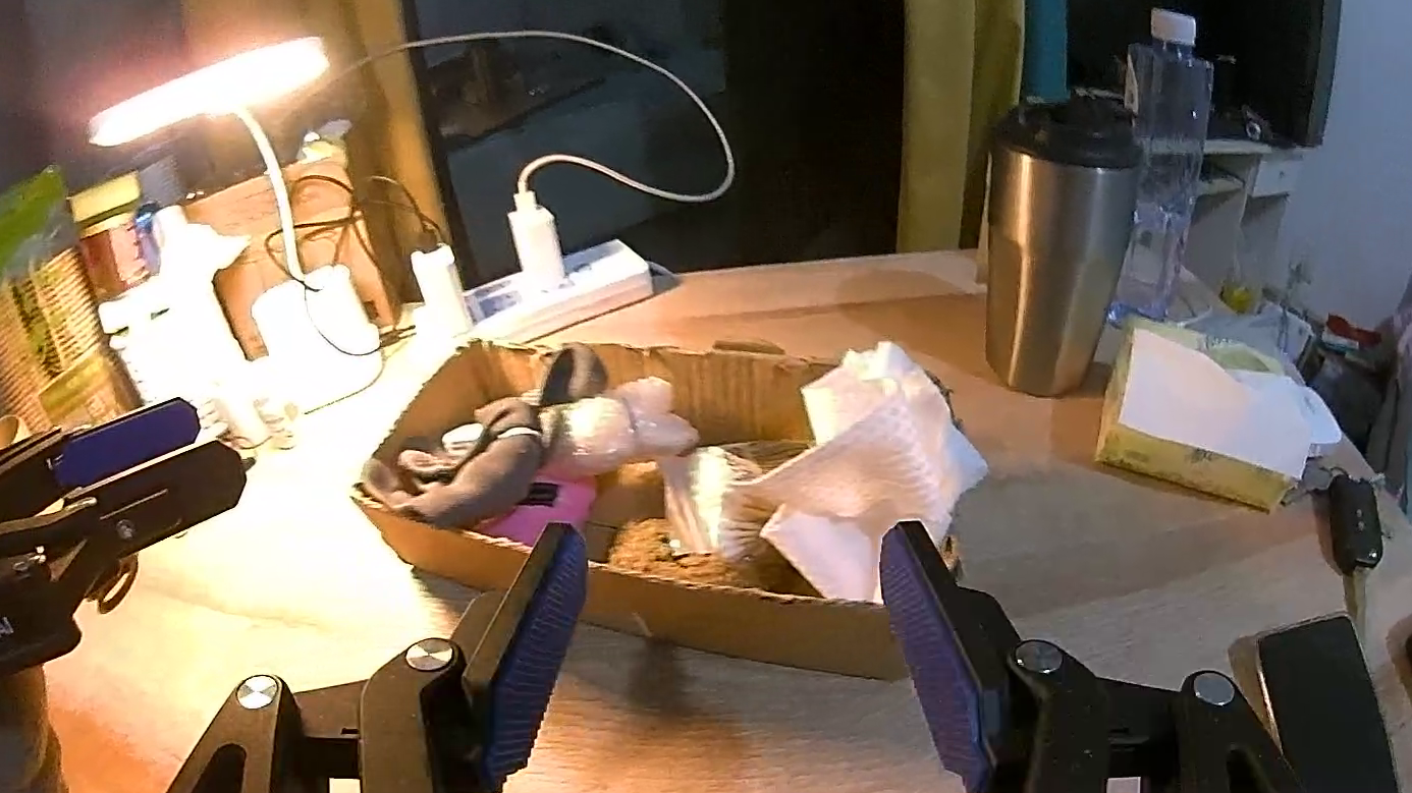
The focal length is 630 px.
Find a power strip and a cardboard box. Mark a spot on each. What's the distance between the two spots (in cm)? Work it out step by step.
Power strip: at (608, 274), depth ≈ 48.8 cm
Cardboard box: at (732, 394), depth ≈ 31.2 cm
Difference across the image ≈ 13.2 cm
Depth difference = 48.8 - 31.2 = 17.6 cm
Distance = √(difference across the image² + depth difference²) = √(13.2² + 17.6²) = 22.0 cm
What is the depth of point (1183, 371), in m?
0.27
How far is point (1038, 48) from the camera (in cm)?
79.5
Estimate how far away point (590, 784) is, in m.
0.20
